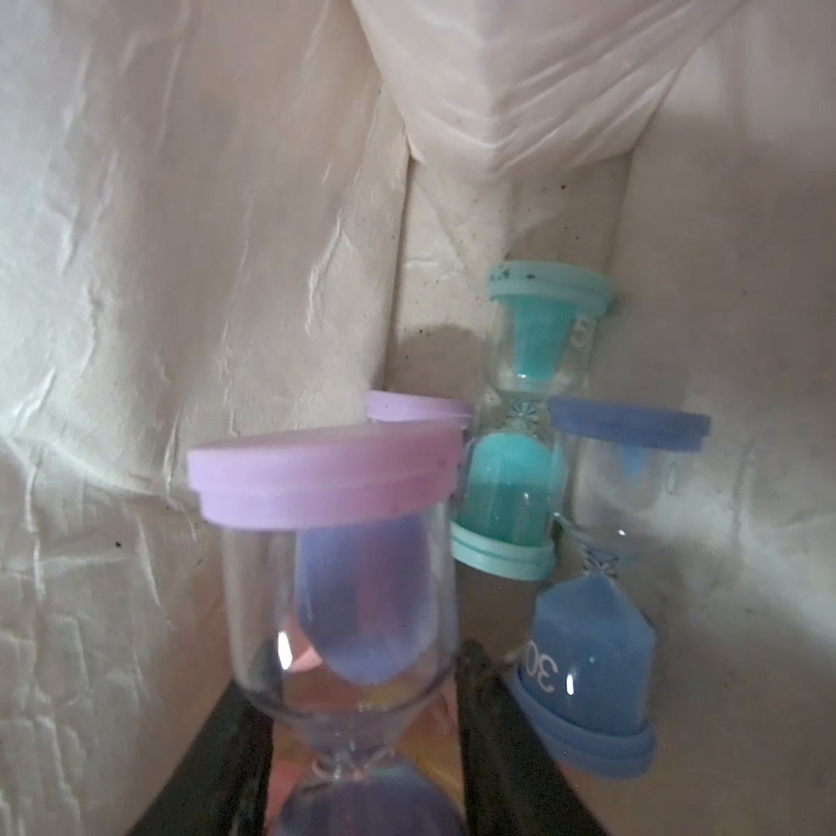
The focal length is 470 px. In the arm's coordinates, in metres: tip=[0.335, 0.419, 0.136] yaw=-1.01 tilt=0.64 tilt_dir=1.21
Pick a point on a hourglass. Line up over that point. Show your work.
Hourglass: pixel (326, 503)
Going straight down, the gripper lands at: (361, 679)
Gap right in the picture ≈ 0.010 m (as if seen from straight overhead; perspective puts the point's pixel left of the landing spot)
Gap up in the picture ≈ 0.039 m
Picture right, in the arm's axes = (cos(yaw), sin(yaw)) = (cos(-1.01), sin(-1.01)) = (0.532, -0.847)
Picture up, in the arm's axes = (-sin(yaw), cos(yaw)) = (0.847, 0.532)
Move = gap right × picture right + gap up × picture up = 0.010 × (0.532, -0.847) + 0.039 × (0.847, 0.532) = (0.038, 0.012) m
Goal = tip + move = (0.335, 0.419) + (0.038, 0.012) = (0.373, 0.431) m
Length of the move = √(0.038² + 0.012²) = 0.040 m
Lined up to begin with (within 0.02 m)? 0.040 ≥ 0.02, so no
